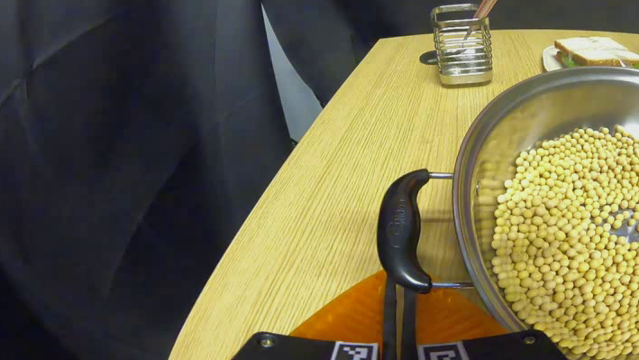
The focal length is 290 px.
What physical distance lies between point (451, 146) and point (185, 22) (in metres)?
0.56

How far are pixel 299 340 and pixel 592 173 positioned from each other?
0.22 m

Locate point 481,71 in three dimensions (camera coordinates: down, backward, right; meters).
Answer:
(-0.140, -0.271, 0.185)

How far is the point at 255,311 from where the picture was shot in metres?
0.18

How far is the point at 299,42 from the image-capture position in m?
0.64

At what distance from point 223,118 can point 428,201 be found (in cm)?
52.5

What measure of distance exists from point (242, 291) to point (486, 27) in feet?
1.23

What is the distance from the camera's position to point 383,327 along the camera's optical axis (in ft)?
0.29

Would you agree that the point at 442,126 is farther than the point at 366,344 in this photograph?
Yes

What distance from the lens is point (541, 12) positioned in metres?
0.34

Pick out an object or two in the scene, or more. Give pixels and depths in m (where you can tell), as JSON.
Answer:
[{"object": "round stainless-steel pot", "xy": [625, 219], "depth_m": 0.108}, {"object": "light wooden table", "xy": [345, 165], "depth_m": 0.262}, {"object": "small wire mesh holder", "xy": [460, 46]}]

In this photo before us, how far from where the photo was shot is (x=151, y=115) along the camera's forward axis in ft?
1.57

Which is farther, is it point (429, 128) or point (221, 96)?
point (221, 96)

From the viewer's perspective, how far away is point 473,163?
140mm

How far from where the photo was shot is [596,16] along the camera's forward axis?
27.1cm

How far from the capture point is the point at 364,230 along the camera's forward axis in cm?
20.5

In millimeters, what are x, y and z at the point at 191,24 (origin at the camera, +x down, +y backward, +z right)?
(-333, -473, -287)

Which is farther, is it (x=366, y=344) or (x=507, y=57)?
(x=507, y=57)
